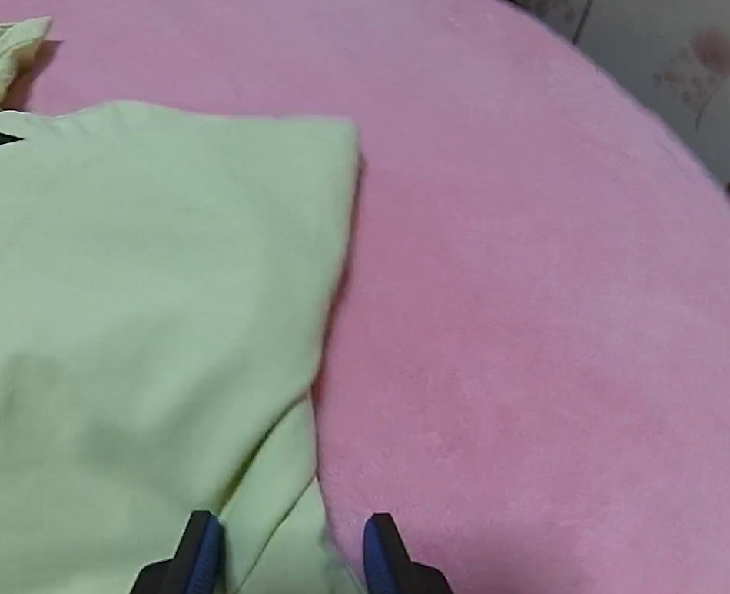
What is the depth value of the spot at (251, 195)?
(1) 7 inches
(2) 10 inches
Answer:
1
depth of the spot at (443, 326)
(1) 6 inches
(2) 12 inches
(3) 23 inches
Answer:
1
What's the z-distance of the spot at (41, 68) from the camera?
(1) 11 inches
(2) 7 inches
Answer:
1
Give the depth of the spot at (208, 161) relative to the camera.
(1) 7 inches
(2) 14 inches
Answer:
1
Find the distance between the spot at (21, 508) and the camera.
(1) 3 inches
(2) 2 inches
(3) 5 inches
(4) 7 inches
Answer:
1
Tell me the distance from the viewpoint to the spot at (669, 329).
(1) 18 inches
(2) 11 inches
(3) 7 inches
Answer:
3
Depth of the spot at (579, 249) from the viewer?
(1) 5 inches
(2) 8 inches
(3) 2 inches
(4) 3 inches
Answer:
2
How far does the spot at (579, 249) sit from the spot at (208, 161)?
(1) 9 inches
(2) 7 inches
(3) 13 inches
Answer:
2
